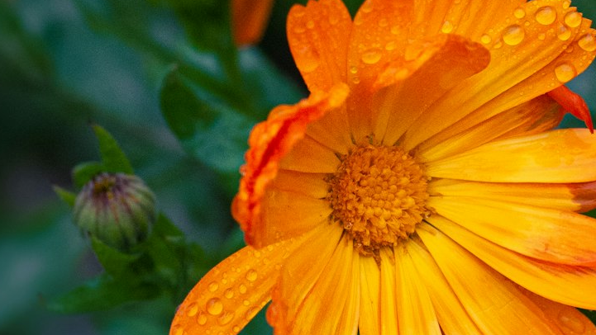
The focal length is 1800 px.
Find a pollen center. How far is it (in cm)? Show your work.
Pixel: (379, 195)
Edge pixels: (374, 250), (382, 144)
Size in the image = √((382 - 374)² + (250 - 144)²) = 106 px
Real size ≈ 1.2 cm
Depth = focal length × real size / size in the image = 1800 × 1.2 / 106 = 20.4 cm
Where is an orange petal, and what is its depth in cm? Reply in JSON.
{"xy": [553, 274], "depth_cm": 19.2}
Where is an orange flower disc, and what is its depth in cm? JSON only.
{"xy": [426, 209], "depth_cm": 20.7}
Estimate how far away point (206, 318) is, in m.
0.184
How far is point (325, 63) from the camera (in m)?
0.190
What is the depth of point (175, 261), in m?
0.206
